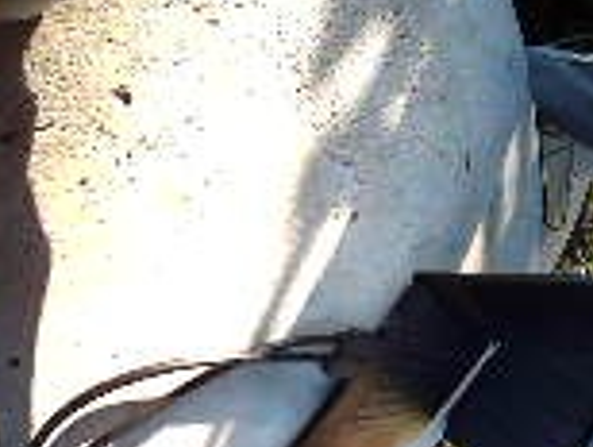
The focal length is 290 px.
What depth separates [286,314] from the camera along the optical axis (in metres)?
0.149

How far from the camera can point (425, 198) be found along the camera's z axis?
0.188 metres

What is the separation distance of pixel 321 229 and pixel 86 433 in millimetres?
158

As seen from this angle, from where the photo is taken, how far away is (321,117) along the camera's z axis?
127 millimetres

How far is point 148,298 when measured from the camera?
0.352ft

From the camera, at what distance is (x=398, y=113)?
152 millimetres

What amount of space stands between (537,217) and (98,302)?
0.580 m

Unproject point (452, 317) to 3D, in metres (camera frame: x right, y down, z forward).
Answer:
(0.157, 0.091, 0.257)

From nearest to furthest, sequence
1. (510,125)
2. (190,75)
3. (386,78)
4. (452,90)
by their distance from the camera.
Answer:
(190,75), (386,78), (452,90), (510,125)

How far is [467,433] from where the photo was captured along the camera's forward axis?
1.465 feet

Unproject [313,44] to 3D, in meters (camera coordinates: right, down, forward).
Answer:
(0.006, -0.076, 0.114)

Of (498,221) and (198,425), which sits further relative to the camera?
(498,221)

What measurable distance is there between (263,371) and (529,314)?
0.699ft

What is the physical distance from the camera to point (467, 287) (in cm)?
16.5

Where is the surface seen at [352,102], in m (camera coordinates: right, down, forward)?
(0.025, -0.058, 0.133)

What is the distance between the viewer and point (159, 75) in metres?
0.089

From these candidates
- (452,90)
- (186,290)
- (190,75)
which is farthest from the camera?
(452,90)

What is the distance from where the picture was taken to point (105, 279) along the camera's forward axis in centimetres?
9.6

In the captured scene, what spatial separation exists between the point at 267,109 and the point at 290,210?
0.044m

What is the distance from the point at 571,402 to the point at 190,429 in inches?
24.36

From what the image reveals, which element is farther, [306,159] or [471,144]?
[471,144]

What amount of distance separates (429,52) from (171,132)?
0.487ft

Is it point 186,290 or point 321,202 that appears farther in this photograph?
point 321,202
